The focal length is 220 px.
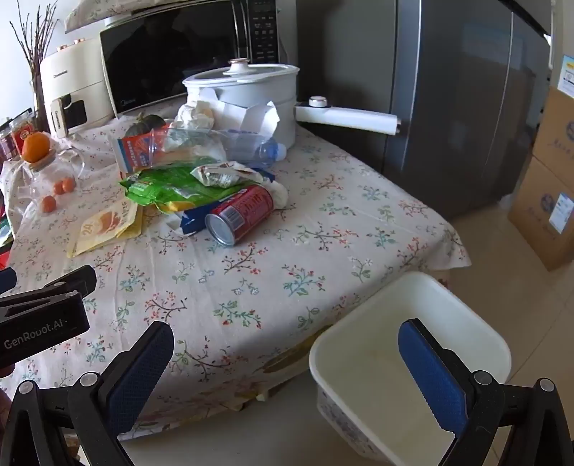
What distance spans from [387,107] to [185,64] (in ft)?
1.685

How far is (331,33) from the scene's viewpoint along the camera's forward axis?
0.586 meters

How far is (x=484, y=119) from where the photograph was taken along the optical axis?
55.8 centimetres

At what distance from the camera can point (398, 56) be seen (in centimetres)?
41.5

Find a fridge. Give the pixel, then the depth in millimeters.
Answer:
[466, 100], 486 millimeters

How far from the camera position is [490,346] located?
0.859ft

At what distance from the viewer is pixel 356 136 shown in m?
0.688

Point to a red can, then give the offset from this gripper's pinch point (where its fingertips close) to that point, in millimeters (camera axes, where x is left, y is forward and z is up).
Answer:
(239, 216), offset (60, 186, 66)

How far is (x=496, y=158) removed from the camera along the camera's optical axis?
71.5 centimetres

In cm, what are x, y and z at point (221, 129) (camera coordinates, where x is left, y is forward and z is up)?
(11.8, 42.5, 19.9)

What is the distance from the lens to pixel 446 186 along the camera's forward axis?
2.219 feet

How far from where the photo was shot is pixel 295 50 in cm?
81.6

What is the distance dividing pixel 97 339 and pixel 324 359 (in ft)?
0.910

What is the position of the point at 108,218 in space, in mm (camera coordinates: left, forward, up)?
(314, 374, 38)

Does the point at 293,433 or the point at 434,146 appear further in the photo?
the point at 434,146

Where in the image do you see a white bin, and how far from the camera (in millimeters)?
(372, 363), 406 millimeters

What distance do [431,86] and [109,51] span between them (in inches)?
29.79

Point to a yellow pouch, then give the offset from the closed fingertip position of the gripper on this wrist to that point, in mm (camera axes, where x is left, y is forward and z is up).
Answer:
[106, 224], offset (315, 240, 64)

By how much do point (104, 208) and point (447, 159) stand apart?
85.1 centimetres

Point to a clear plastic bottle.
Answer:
[230, 145]

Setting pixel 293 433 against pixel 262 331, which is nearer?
pixel 262 331

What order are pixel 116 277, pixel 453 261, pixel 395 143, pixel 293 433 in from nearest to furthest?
1. pixel 116 277
2. pixel 453 261
3. pixel 293 433
4. pixel 395 143
